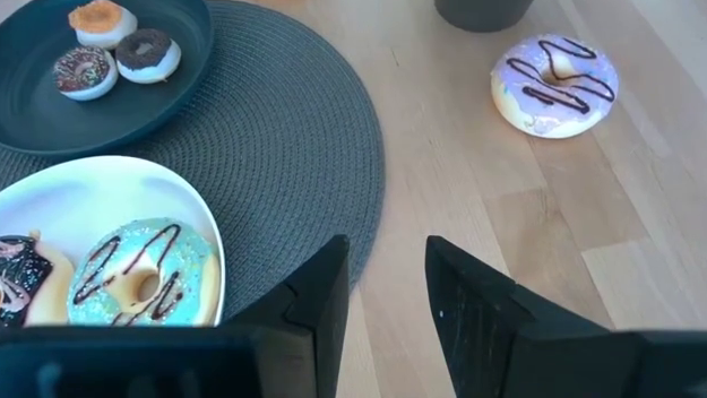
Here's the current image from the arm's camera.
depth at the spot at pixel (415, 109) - 28.4 cm
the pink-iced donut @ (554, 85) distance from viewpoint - 25.5 cm
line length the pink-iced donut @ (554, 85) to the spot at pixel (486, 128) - 5.3 cm
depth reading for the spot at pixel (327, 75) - 30.4 cm
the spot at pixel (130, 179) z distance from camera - 25.6 cm
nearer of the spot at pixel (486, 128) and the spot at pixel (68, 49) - the spot at pixel (486, 128)
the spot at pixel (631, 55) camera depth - 28.9 cm
